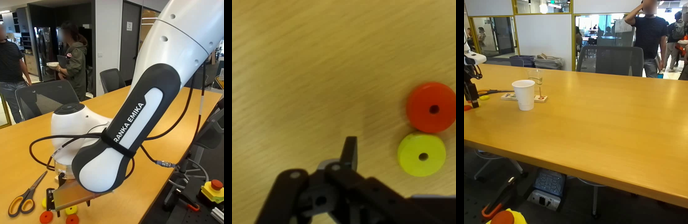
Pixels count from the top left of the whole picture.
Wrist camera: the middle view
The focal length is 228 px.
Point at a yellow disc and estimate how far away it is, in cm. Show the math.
Position in the image: (421, 168)
Edges: (397, 155), (446, 155)
Span in the image = 446 - 397 = 49 px
Physical span ≈ 3.7 cm
Depth = focal length × physical span / span in the image = 228 × 3.7 / 49 = 17.2 cm
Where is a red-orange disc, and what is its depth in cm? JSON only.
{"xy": [433, 121], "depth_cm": 16.2}
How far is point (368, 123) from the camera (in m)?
0.172
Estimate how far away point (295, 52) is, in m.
0.150
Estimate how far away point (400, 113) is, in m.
0.170
